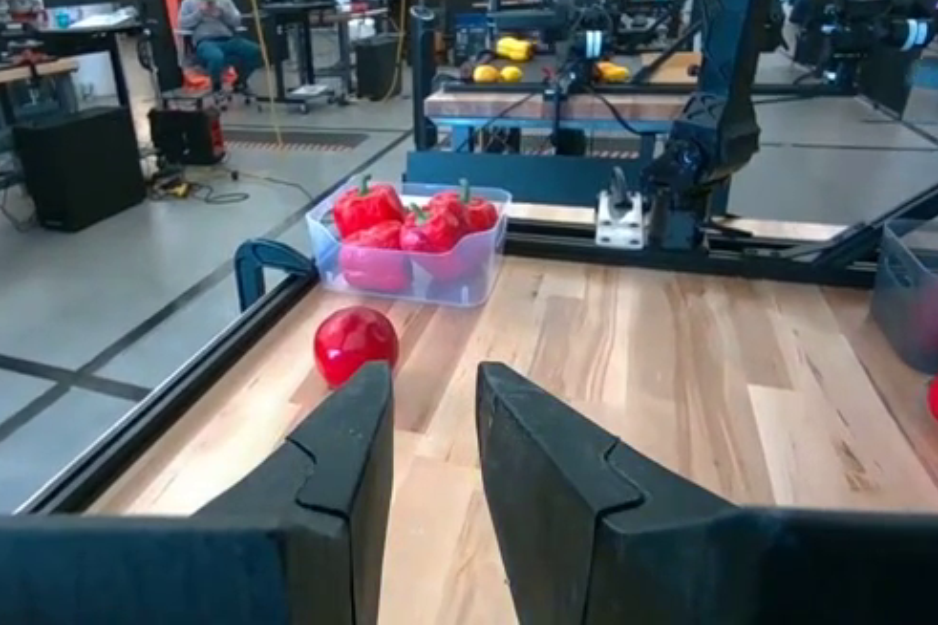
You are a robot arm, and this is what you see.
Input: How far is the fingertip position from the red tomato at [356, 335], in cm?
Output: 36.7 centimetres
